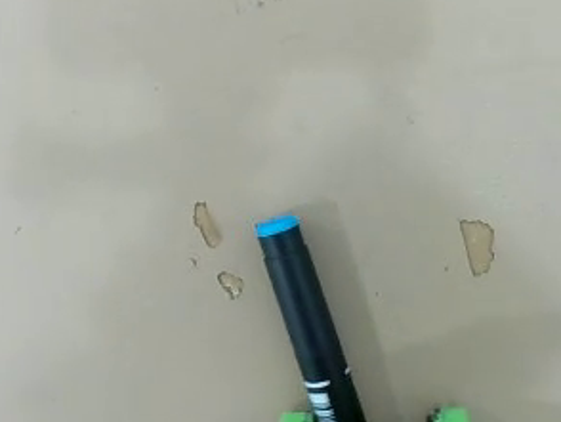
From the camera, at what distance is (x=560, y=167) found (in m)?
0.132

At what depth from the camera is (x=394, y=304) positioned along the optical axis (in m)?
0.140

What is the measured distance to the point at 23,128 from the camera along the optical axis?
0.465 ft

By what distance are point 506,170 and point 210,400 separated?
80 millimetres

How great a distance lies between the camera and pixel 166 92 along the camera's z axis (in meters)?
0.138

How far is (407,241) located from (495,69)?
39 millimetres

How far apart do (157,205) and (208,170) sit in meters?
0.013

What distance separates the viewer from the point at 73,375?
150 millimetres

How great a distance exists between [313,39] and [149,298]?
0.208 ft

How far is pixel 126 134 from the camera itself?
0.140 meters

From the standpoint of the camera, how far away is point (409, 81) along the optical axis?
0.133 m

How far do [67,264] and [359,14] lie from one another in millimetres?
80

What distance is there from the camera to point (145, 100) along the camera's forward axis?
0.454 ft

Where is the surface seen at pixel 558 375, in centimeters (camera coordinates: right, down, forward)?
(6.0, 3.5, 13.9)

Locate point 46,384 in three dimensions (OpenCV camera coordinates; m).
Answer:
(-0.055, 0.039, 0.151)

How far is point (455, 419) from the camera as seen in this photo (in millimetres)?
132

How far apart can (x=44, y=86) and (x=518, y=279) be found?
4.21 inches

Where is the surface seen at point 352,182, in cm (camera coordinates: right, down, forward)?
(1.4, -0.6, 13.7)
